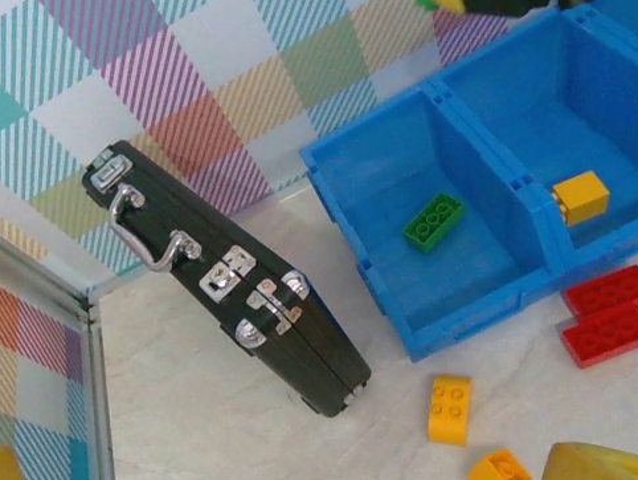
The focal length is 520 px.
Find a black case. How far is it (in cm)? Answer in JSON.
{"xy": [245, 301], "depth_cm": 36.0}
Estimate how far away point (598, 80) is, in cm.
51.0
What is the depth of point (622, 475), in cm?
7.5
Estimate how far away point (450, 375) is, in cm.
48.8
